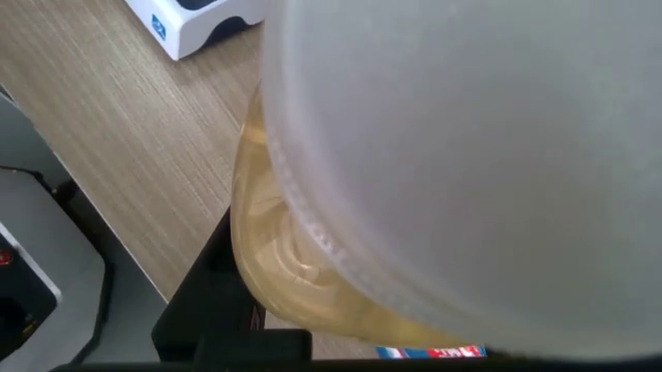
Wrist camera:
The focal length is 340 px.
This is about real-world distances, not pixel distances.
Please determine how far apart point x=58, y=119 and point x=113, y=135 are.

about 38 mm

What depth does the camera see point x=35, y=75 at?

about 258 mm

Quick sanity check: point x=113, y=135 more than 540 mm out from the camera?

nope

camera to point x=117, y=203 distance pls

about 258 mm

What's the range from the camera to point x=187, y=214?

about 278 mm

